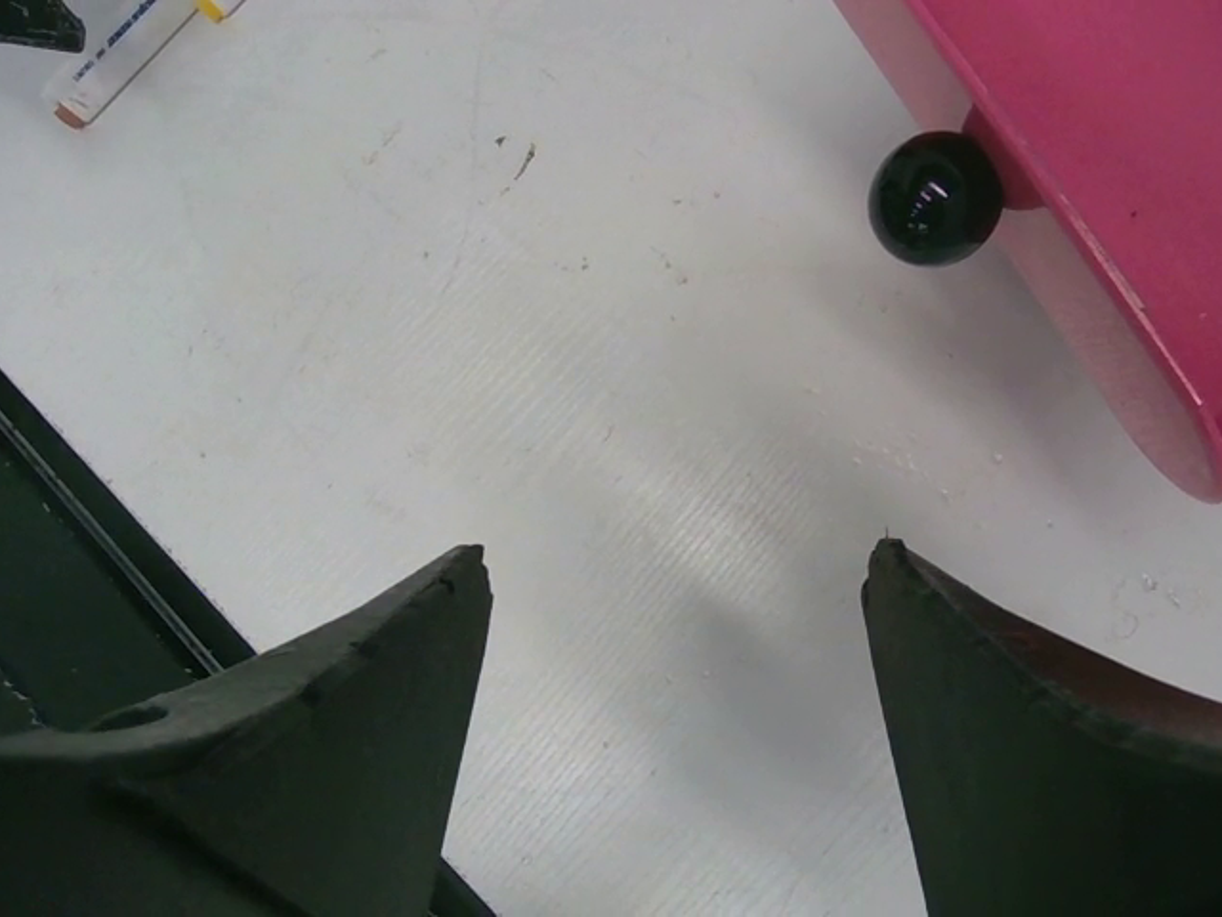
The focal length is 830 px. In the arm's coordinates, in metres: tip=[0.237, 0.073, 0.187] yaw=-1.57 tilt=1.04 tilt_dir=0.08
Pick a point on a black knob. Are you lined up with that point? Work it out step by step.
Black knob: at (936, 186)
Spot straight below the gripper: (746, 579)
Error right in the image ≈ 0.054 m
Error up in the image ≈ 0.083 m
Image right, in the arm's axes = (cos(yaw), sin(yaw)) = (cos(-1.57), sin(-1.57)) = (0.001, -1.000)
Image up, in the arm's axes = (-sin(yaw), cos(yaw)) = (1.000, 0.001)
Move = error right × image right + error up × image up = 0.054 × (0.001, -1.000) + 0.083 × (1.000, 0.001) = (0.083, -0.054) m
Target = tip + move = (0.237, 0.073) + (0.083, -0.054) = (0.320, 0.019) m
Distance to move = √(0.083² + (-0.054)²) = 0.099 m
Lined up (within 0.02 m)? 0.099 ≥ 0.02, so no
